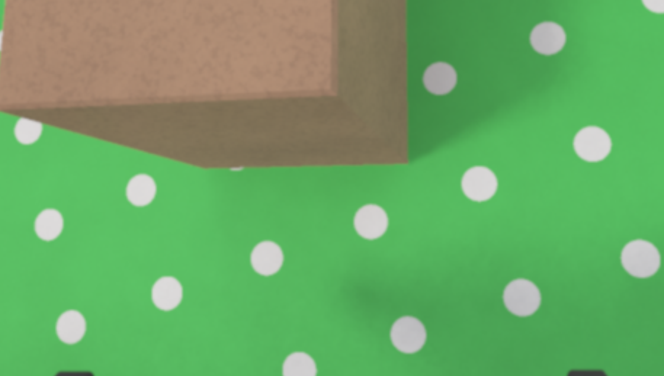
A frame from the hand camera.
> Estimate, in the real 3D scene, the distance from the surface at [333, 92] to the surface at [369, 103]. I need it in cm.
2.6 cm.
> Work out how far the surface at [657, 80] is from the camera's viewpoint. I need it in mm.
161 mm.
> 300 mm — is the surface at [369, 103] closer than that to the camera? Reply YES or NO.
YES.
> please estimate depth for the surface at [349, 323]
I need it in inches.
6.8 in.
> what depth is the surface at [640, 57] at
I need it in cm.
16.3 cm.
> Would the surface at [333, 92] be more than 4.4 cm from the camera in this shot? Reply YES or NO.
YES.
